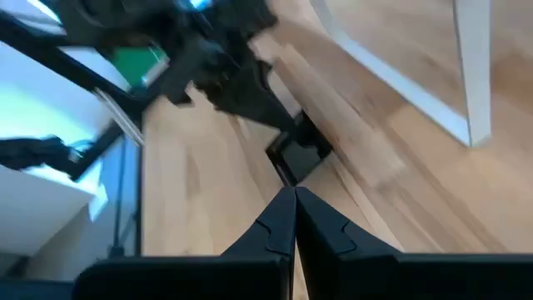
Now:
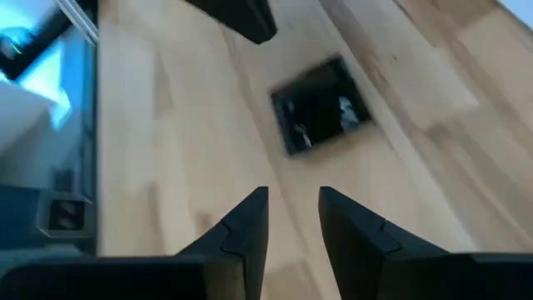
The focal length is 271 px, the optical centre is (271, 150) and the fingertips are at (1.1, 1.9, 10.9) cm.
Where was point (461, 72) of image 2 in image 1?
[392, 145]
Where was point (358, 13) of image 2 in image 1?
[325, 110]
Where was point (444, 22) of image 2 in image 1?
[377, 112]
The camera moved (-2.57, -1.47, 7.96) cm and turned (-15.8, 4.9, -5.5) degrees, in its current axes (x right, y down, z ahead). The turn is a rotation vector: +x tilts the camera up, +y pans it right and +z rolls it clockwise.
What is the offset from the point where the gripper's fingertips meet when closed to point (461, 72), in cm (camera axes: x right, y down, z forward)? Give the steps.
Match in image 1: (392, 145)
Lens distortion: small
With the camera's turn undone = (392, 145) rotated by (15.8, -4.9, 5.5) degrees = (373, 80)
Parallax in x = 373 − 461 = -88 px
Pixels from centre = 373 − 271 = 102 px
Depth = (focal length × move right − pixels from centre × move ahead) ÷ parallax = (271 × (-2.57) − 102 × 7.96) ÷ (-88) = (-696.47 − 811.92) ÷ (-88) = -1508.39 ÷ (-88) = 17.1 cm
Right of the camera = (x − centre x) × depth ÷ focal length = (461 − 271) × 17.1 ÷ 271 = 12.0 cm
Down from the camera = (y − centre y) × depth ÷ focal length = (72 − 150) × 17.1 ÷ 271 = -4.9 cm
Offset = (right, down, depth) − fingertips = (12.0, -4.9, 17.1) − (1.1, 1.9, 10.9) = (10.9, -6.8, 6.2) cm
Is that point where the fingertips would close? no
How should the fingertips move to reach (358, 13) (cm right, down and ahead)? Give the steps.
Match in image 1: (325, 110)
Lens distortion: small
With the camera's turn undone = (325, 110) rotated by (15.8, -4.9, 5.5) degrees = (312, 34)
Parallax in x = 312 − 358 = -46 px
Pixels from centre = 312 − 271 = 41 px
Depth = (focal length × move right − pixels from centre × move ahead) ÷ parallax = (271 × (-2.57) − 41 × 7.96) ÷ (-46) = (-696.47 − 326.36) ÷ (-46) = -1022.83 ÷ (-46) = 22.2 cm
Right of the camera = (x − centre x) × depth ÷ focal length = (358 − 271) × 22.2 ÷ 271 = 7.1 cm
Down from the camera = (y − centre y) × depth ÷ focal length = (13 − 150) × 22.2 ÷ 271 = -11.2 cm
Offset = (right, down, depth) − fingertips = (7.1, -11.2, 22.2) − (1.1, 1.9, 10.9) = (6.0, -13.1, 11.3) cm
Is that point where the fingertips would close? no
